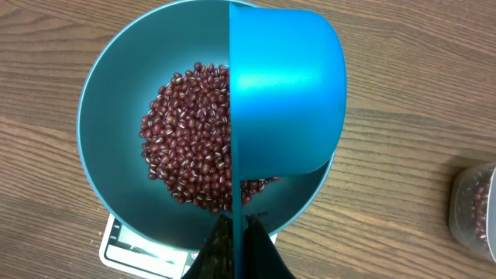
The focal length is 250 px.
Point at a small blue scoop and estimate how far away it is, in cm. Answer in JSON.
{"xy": [287, 93], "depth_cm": 9.1}
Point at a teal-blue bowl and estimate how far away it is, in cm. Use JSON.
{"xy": [109, 101], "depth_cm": 18.2}
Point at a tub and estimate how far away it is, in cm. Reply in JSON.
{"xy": [477, 209], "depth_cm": 21.3}
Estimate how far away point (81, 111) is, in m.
0.160
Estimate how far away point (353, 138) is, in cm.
26.5
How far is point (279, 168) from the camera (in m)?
0.106
